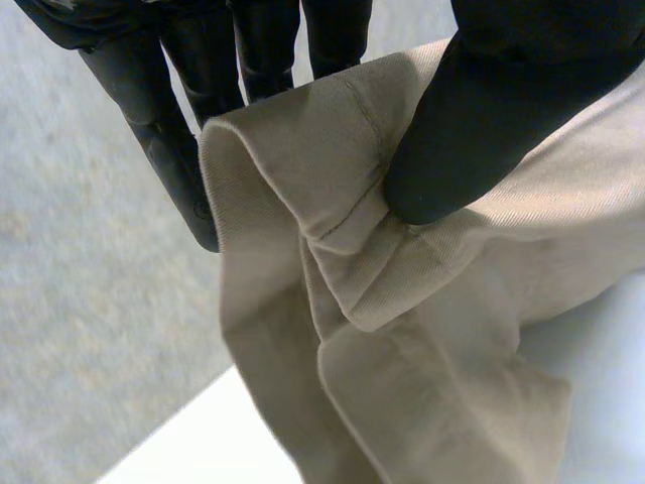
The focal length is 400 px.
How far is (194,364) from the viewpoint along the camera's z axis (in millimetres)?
717

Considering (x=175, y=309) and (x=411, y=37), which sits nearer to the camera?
(x=175, y=309)

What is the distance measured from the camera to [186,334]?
708 mm

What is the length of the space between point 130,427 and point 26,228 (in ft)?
1.19

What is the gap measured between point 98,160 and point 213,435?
0.46 m

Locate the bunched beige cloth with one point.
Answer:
(333, 263)

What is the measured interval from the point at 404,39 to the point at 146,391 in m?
0.92

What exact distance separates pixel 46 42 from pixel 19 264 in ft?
1.10

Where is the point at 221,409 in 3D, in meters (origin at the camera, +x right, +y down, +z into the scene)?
(-0.166, 0.267, 0.638)

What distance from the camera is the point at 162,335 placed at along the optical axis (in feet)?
2.26

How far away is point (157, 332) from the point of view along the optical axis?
0.68 metres

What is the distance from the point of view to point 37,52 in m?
0.58

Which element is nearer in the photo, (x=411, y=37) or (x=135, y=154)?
(x=135, y=154)

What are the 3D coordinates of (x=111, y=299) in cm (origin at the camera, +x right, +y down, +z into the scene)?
(-34.8, 9.0, 64.6)

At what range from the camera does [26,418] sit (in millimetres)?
598

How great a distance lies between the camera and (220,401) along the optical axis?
0.66 metres

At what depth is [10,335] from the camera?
1.914 ft

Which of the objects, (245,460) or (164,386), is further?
(164,386)
